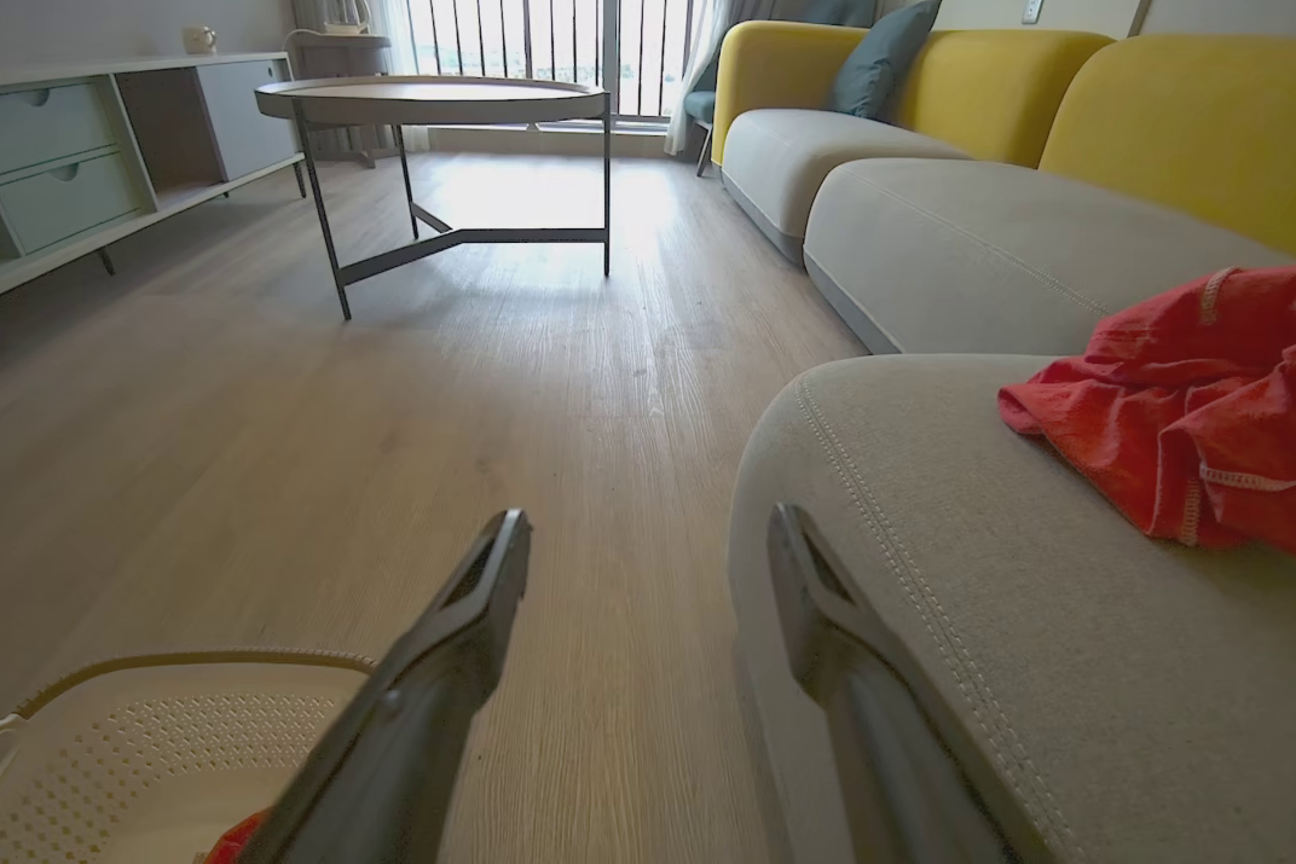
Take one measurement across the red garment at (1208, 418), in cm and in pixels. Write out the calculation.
True span ≈ 13.0 cm
Edge pixels: (1208, 278), (1208, 546)
Span in pixels = 546 - 278 = 268 px
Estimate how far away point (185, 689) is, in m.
0.446
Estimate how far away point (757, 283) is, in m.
1.644
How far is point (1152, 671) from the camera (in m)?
0.226
